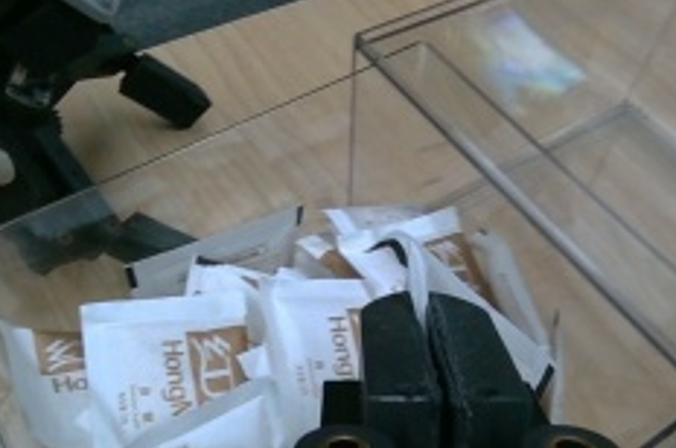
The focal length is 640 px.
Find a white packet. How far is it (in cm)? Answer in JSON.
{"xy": [164, 341], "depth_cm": 19.2}
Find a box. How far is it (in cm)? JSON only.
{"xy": [662, 114], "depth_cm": 34.6}
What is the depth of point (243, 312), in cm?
20.5
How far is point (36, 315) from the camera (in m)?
0.207
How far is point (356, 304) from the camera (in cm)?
20.9
